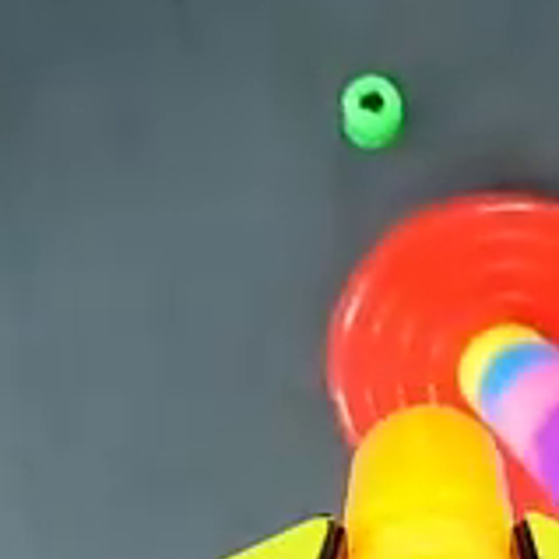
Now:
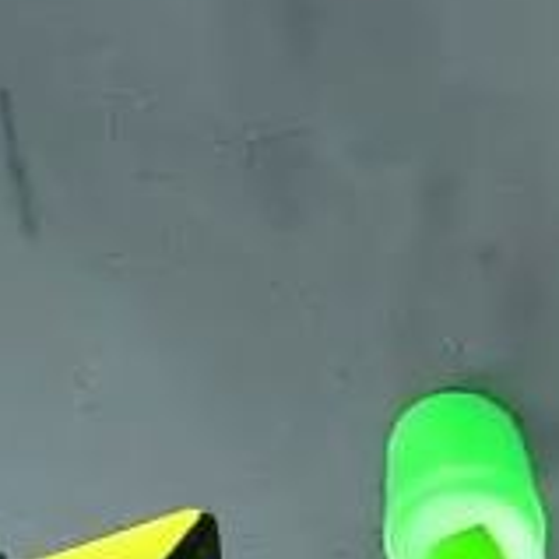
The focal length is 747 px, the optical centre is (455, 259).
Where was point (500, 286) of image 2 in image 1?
[400, 52]
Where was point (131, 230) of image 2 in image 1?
[253, 35]
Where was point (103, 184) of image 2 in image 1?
[241, 18]
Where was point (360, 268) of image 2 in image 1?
[346, 46]
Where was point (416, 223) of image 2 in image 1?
[368, 29]
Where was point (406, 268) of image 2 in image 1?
[364, 46]
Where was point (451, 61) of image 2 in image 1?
out of view
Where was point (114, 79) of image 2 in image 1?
out of view
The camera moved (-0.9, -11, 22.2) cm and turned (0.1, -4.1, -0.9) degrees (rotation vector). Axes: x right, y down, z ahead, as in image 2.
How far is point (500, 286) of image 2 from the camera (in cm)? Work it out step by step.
Match in image 1: (400, 52)
Lens distortion: too large to triangulate
Depth by eye ≈ 14.5 cm
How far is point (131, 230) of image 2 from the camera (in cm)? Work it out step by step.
Match in image 1: (253, 35)
Lens distortion: too large to triangulate
Depth by eye ≈ 14.4 cm
